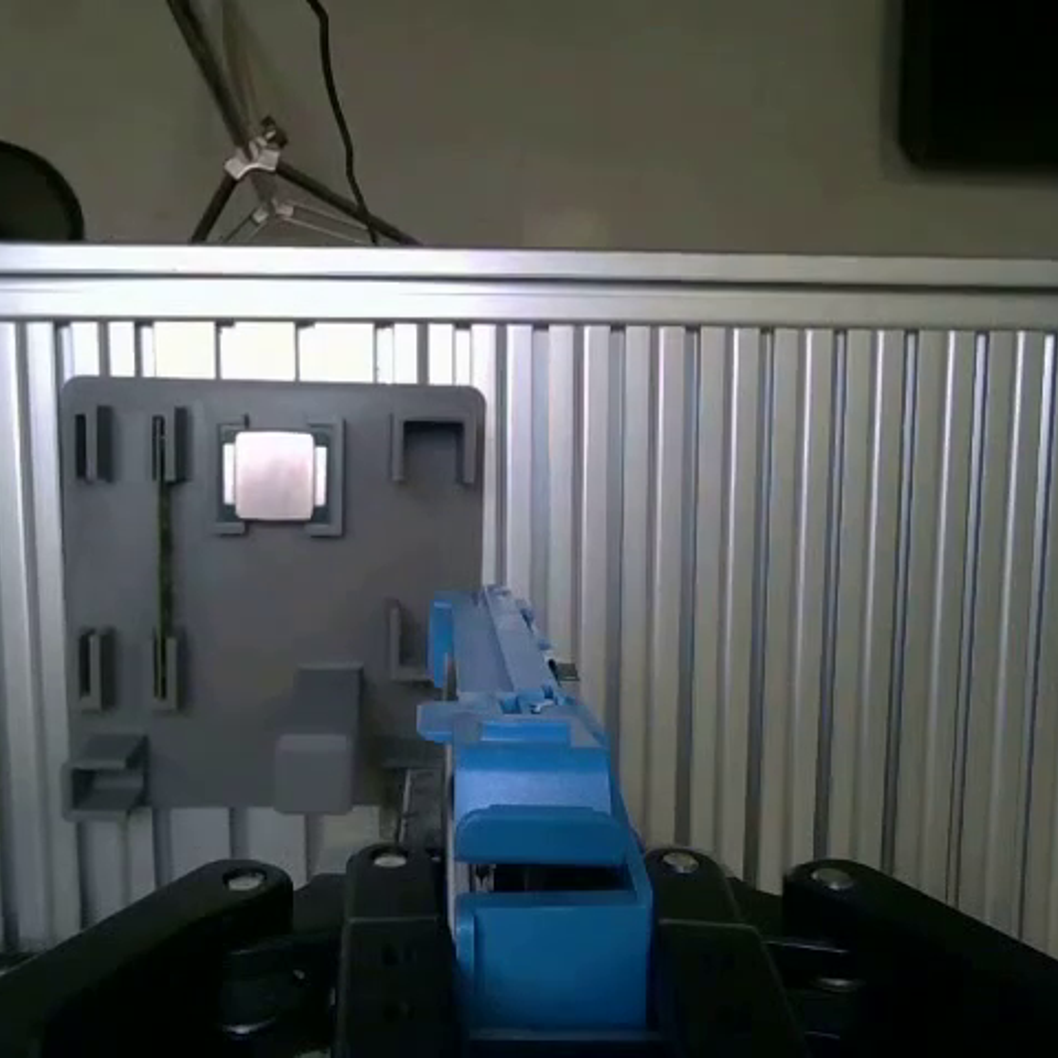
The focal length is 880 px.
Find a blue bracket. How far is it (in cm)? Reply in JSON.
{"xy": [549, 946], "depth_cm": 10.0}
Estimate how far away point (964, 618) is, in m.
0.478
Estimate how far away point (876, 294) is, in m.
0.471
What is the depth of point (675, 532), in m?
0.466
